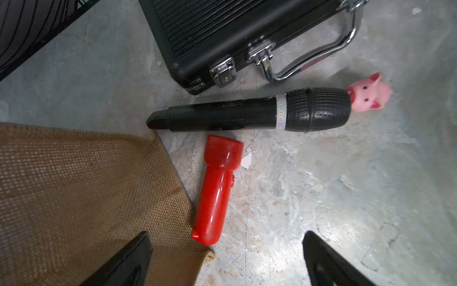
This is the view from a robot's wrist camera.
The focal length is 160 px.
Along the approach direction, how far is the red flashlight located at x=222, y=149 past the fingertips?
Around 9.8 centimetres forward.
